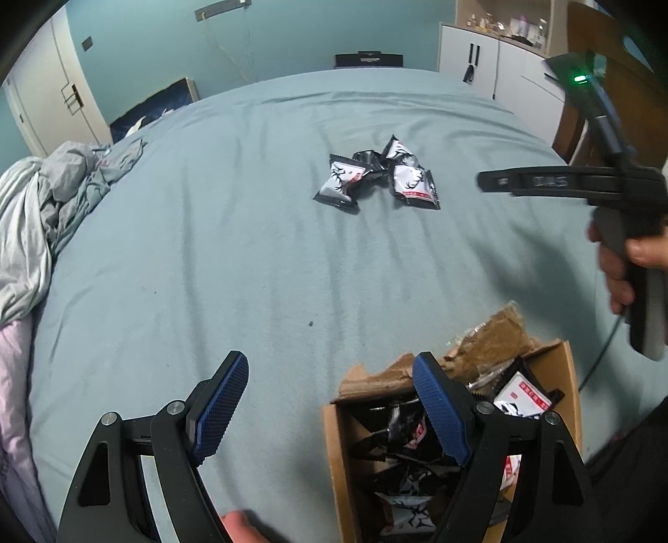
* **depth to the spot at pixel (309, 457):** 17.1 cm
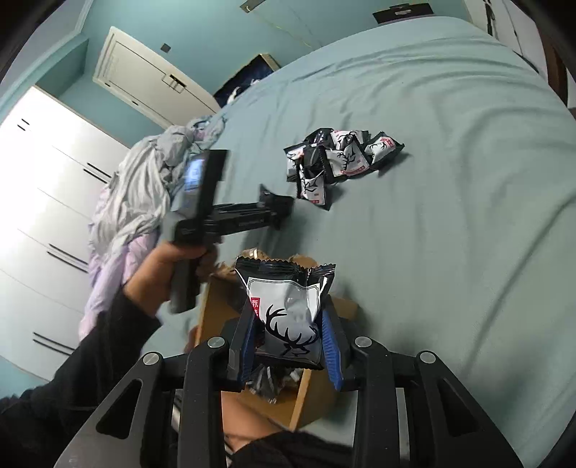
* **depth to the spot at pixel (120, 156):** 141.9 cm
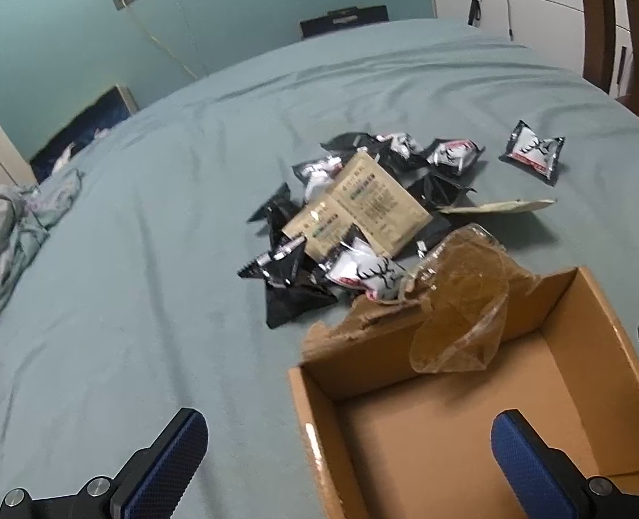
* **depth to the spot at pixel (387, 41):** 68.9 cm
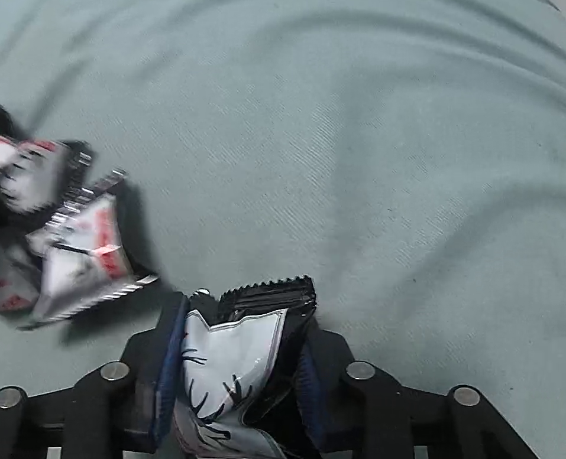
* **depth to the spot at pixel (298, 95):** 18.4 cm
